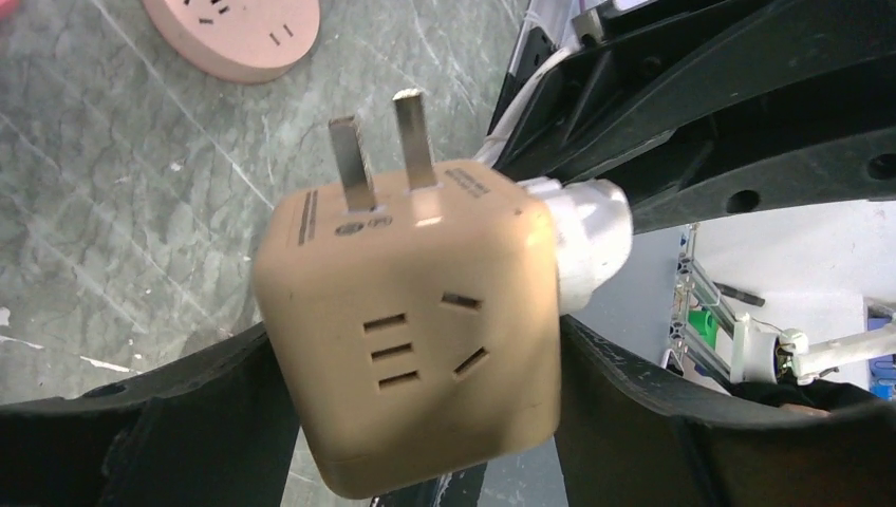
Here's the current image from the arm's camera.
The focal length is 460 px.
### Were the wrist camera rolled upside down about its lens axis, would the tan socket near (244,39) show up to the right or left of the plug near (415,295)? Format: JSON
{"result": "right"}

### Suppose a half-photo thumbnail must include the tan socket. Which half, left or right, should it show? Format: JSON
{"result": "left"}

### If you read the image row by row starting at the top edge, which of the plug or the tan socket comes up first? Format: JSON
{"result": "the tan socket"}

